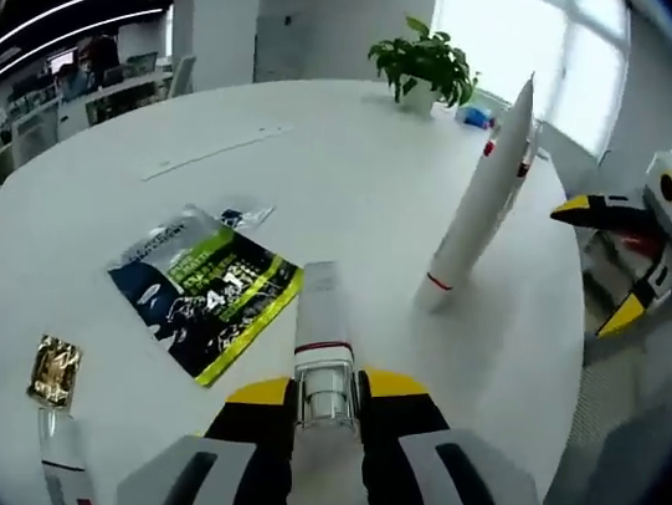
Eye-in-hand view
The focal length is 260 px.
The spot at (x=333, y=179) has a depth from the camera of 0.34 m.
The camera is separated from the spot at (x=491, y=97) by 1.63 m.
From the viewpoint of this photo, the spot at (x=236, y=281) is 0.20 m away.
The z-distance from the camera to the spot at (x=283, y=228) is 0.25 m.
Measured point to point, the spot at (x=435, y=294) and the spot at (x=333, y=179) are 0.21 m apart.
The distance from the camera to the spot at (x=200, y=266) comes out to 0.20 m.
